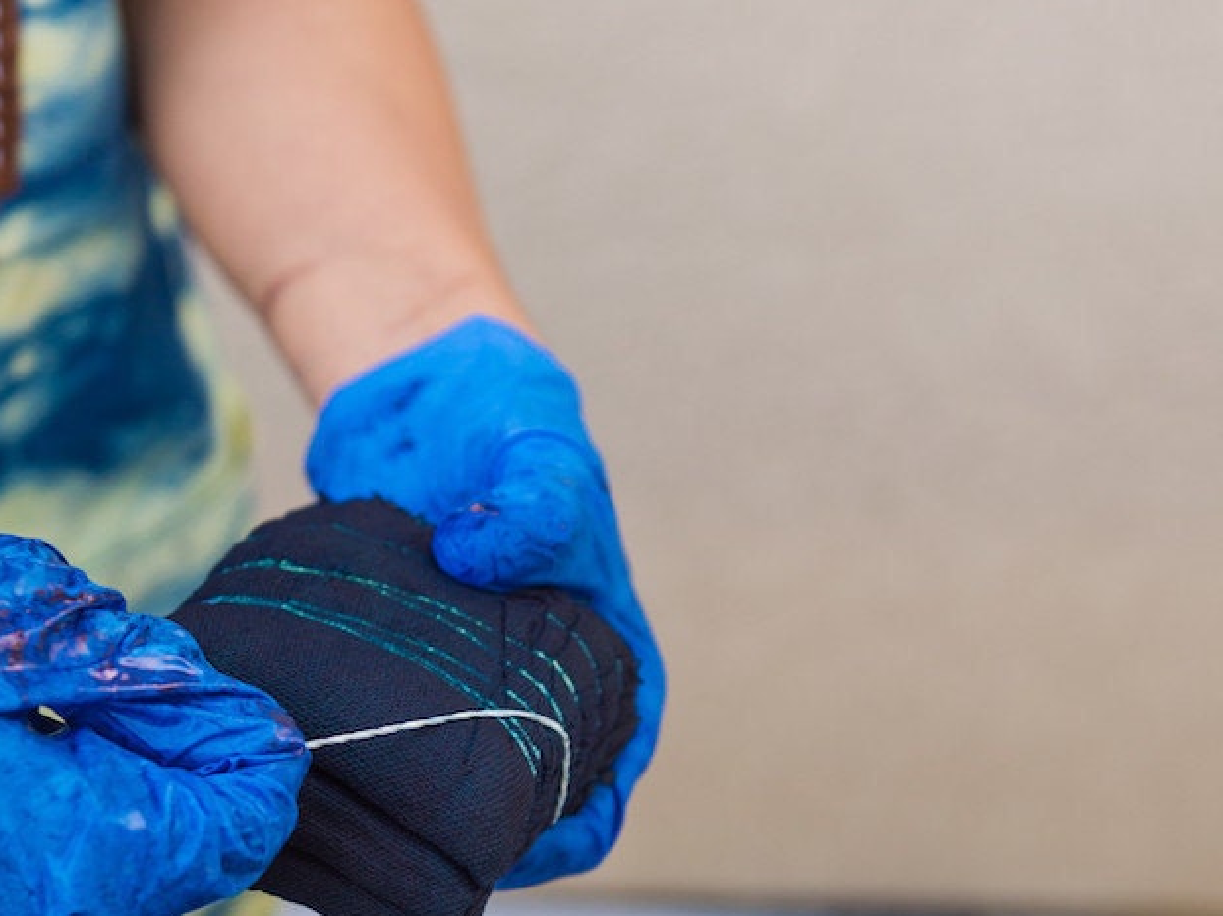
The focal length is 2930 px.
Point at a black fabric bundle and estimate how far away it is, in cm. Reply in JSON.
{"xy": [388, 671], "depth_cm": 80.2}
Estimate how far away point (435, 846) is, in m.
0.80
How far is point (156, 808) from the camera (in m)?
0.74
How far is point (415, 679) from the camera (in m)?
0.80
